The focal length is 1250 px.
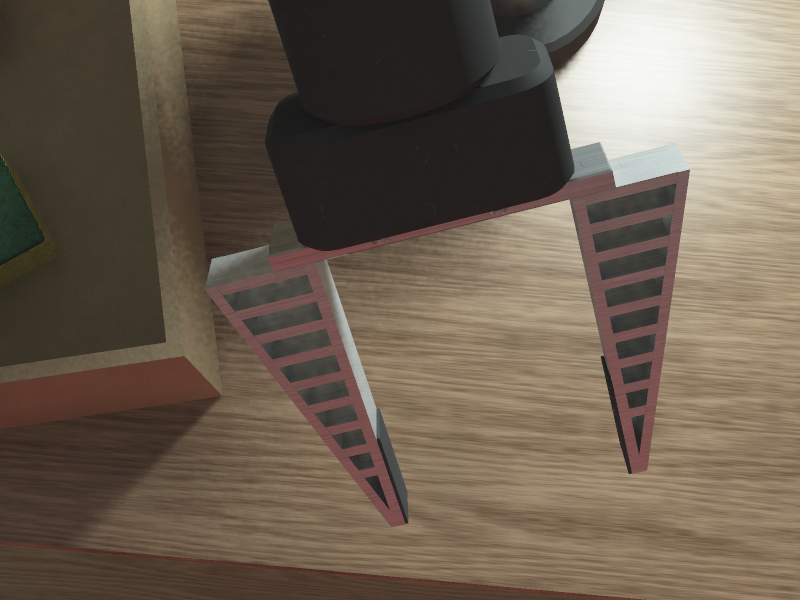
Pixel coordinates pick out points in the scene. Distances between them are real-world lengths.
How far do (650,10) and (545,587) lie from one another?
0.34 m

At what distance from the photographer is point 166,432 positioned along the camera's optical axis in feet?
2.27

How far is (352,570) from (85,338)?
0.20 metres

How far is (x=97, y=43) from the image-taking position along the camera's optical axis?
2.438 ft

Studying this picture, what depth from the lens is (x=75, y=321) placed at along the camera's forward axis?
704 mm

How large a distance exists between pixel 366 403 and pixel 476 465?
0.31m

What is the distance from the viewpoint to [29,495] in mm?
685

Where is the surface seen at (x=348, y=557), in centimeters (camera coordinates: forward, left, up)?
(67.6, 2.8, -14.0)

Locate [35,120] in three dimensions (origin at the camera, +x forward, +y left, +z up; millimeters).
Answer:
(732, 214, 106)

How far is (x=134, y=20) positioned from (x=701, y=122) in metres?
0.33

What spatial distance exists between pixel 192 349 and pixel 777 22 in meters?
0.40

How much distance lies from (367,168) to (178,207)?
1.047ft

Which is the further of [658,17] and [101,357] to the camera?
[658,17]

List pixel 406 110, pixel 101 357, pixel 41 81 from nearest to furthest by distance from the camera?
pixel 406 110 → pixel 101 357 → pixel 41 81

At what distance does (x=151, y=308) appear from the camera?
0.71 m

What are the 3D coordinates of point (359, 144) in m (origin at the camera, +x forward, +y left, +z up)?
(0.328, 0.011, 0.041)

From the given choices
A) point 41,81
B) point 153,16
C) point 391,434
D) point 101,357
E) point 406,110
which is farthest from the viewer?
point 41,81

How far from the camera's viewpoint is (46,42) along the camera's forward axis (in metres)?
0.74

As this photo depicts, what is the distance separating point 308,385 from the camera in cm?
37.9

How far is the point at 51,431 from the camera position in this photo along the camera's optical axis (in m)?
0.69

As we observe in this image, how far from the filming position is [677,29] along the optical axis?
745 millimetres

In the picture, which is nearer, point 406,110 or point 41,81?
point 406,110
